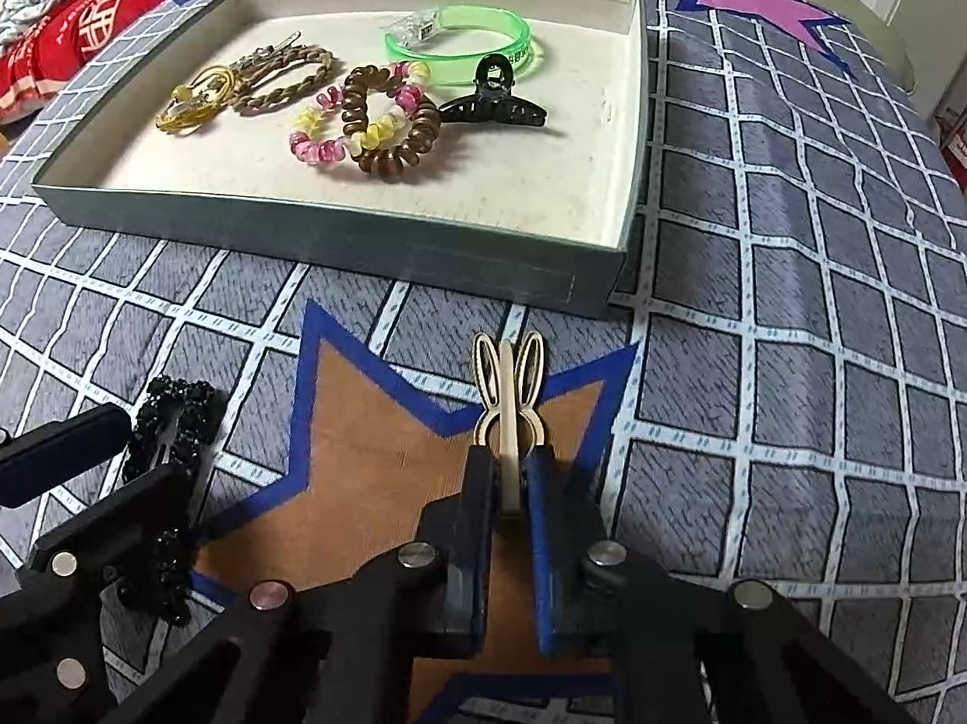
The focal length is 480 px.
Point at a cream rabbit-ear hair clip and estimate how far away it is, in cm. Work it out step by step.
Location: (508, 381)
Edges: (477, 423), (542, 423)
Apparent size = 542 - 477 = 65 px
Physical size ≈ 1.9 cm
Depth = focal length · physical size / apparent size = 480 · 1.9 / 65 = 14.0 cm
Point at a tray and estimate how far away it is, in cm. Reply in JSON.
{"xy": [517, 212], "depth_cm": 16.8}
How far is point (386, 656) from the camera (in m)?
0.056
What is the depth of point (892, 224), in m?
0.182
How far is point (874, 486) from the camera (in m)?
0.123
